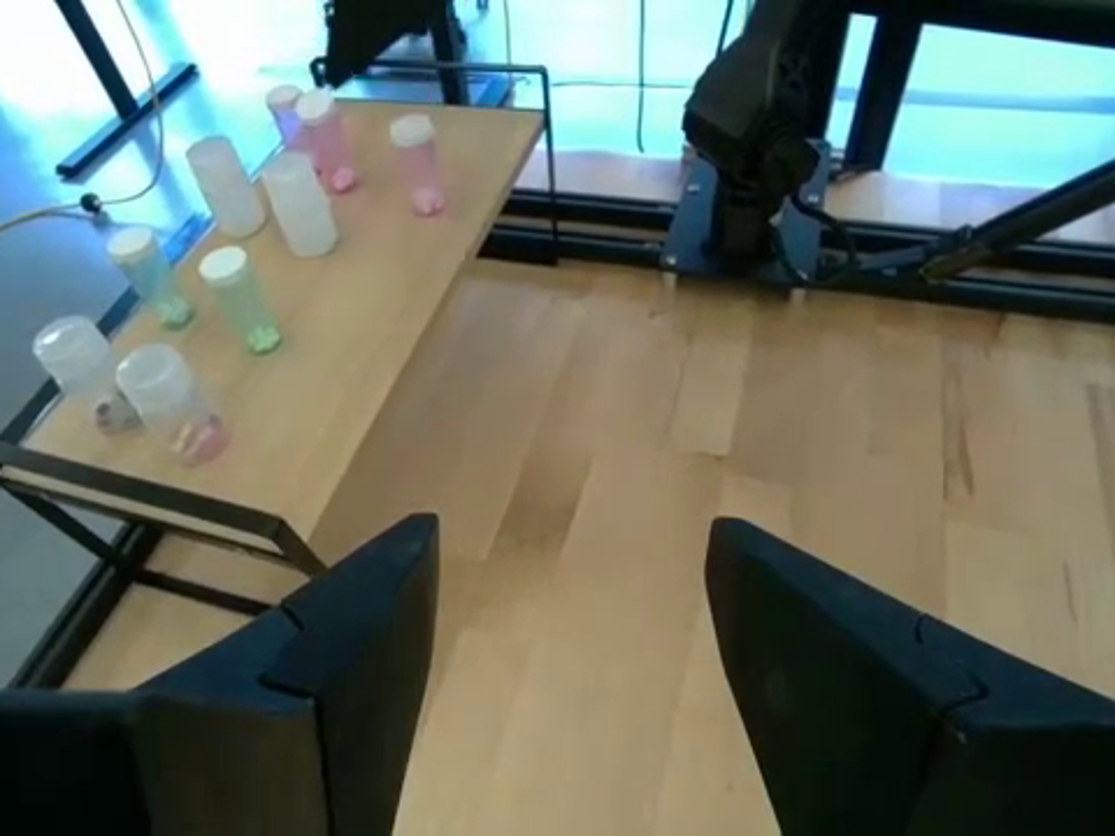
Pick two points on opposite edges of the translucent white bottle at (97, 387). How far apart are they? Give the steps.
Real span ≈ 6.7 cm
Edges: (54, 323), (124, 427)
Apparent span = √((124 − 54)² + (427 − 323)²) = 125 px
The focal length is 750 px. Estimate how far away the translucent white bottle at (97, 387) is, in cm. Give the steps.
Distance = focal length × real span ÷ apparent span = 750 × 6.7 ÷ 125 = 40.2 cm
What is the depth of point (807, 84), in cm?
54.0
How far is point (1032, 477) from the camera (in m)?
0.497
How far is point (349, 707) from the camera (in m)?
0.067
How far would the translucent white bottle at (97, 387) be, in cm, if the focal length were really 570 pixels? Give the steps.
Distance = focal length × real span ÷ apparent span = 570 × 6.7 ÷ 125 = 30.6 cm
